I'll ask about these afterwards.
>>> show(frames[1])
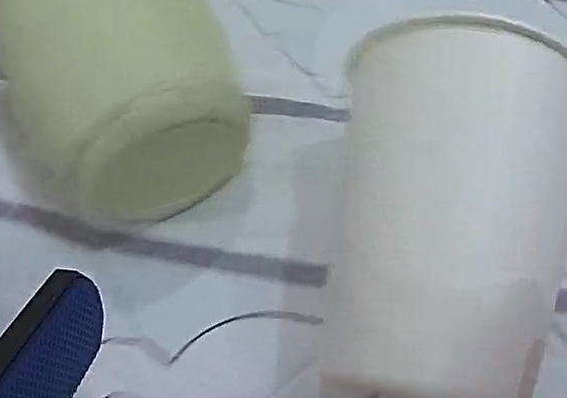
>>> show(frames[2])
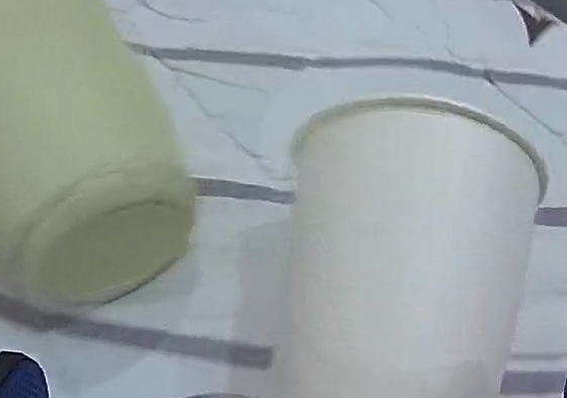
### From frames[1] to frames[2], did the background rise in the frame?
No

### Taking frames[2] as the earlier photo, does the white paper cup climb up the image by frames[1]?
Yes

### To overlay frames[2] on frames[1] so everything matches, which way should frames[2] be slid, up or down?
Up

